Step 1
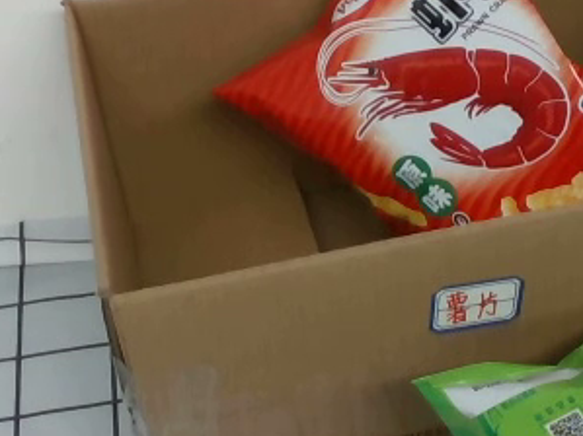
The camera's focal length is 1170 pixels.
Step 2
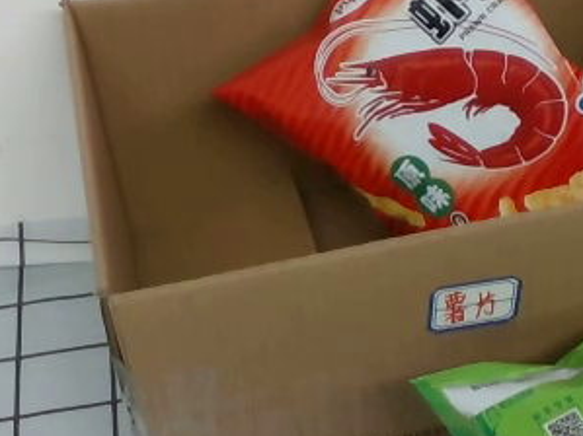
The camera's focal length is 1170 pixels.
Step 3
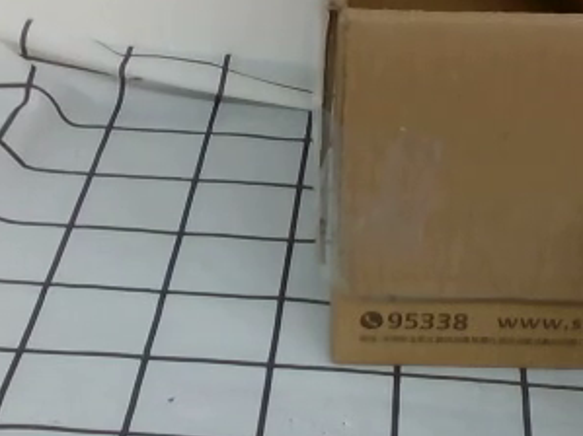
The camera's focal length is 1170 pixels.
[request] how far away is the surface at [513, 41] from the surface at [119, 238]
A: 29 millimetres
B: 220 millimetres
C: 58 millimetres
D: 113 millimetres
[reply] B
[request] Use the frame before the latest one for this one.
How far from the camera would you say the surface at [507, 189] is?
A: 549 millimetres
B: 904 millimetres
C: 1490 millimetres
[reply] A
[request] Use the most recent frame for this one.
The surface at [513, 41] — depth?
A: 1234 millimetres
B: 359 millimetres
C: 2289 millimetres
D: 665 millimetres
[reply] B
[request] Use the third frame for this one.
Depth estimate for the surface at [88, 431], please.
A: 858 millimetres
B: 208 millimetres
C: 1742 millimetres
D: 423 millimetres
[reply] D
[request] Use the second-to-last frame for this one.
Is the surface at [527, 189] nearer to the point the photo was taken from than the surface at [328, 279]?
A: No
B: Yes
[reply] A
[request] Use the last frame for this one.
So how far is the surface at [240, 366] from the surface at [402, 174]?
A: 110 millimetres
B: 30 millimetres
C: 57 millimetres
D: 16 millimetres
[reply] A
